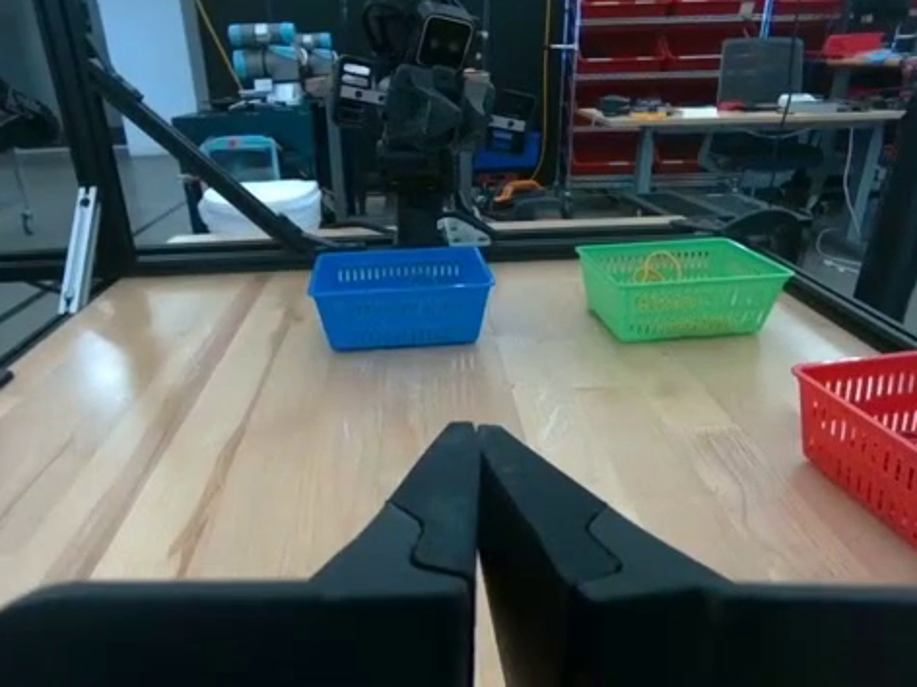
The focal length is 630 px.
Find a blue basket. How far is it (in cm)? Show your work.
Location: (399, 297)
Opposite edges: (318, 302), (488, 294)
Size in the image = √((488 − 318)² + (302 − 294)²) = 170 px
Real size ≈ 14.0 cm
Distance from the camera = focal length × real size / size in the image = 630 × 14.0 / 170 = 51.9 cm
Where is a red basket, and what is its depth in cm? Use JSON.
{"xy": [912, 414], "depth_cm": 38.0}
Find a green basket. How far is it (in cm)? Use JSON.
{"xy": [657, 301], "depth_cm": 50.6}
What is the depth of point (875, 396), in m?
0.37
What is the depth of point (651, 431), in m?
0.41
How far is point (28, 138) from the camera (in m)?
0.73
